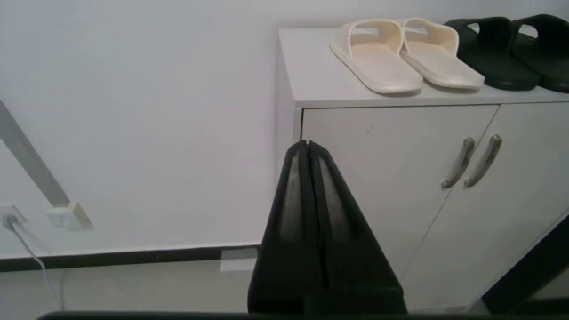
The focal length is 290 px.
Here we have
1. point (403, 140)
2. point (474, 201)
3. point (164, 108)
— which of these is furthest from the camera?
point (164, 108)

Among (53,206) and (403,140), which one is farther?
(53,206)

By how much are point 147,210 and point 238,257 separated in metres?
0.306

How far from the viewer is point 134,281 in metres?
0.821

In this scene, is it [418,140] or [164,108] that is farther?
[164,108]

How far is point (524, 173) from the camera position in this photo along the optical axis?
15.61 inches

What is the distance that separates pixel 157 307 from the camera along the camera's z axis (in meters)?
0.772

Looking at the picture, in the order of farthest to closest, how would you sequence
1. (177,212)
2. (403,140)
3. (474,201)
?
1. (177,212)
2. (474,201)
3. (403,140)

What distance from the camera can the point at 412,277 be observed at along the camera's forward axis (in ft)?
1.888

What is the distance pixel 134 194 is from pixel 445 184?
0.645 metres

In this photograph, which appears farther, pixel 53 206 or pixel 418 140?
pixel 53 206

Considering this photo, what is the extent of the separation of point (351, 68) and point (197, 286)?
29.10 inches

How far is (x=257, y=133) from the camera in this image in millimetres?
607

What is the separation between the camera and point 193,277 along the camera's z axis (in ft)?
2.743

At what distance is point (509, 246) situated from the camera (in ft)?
1.707

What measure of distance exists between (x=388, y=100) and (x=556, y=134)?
0.244 meters

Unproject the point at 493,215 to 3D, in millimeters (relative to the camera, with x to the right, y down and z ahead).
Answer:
(339, 80, 455)

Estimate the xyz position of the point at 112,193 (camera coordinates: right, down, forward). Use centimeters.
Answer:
(-39.7, 6.6, 67.8)

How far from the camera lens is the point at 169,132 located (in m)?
0.587

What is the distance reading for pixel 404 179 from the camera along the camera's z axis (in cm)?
37.7

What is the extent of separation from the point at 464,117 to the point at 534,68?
111mm

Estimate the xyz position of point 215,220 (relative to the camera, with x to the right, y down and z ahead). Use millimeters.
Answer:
(-176, 149, 774)

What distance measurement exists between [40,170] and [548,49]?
910 mm
